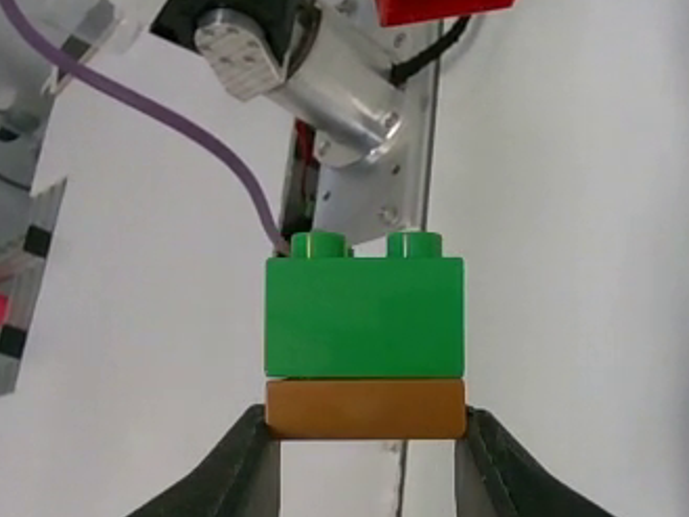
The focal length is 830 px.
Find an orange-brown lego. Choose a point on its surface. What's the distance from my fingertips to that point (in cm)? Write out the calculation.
Where the fingertips would meet: pixel (368, 429), depth ≈ 14.9 cm
Orange-brown lego: pixel (306, 409), depth ≈ 13.1 cm
Forward = object depth - fingertip depth = 13.1 - 14.9 = -1.8 cm
Right of the fingertips ≈ -0.9 cm
Down from the fingertips ≈ -0.6 cm
Distance = √(forward² + right² + down²) = √((-1.8)² + (-0.9)² + (-0.6)²) = 2.1 cm
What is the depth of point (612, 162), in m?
0.396
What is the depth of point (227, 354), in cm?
55.9
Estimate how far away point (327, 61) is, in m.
0.473
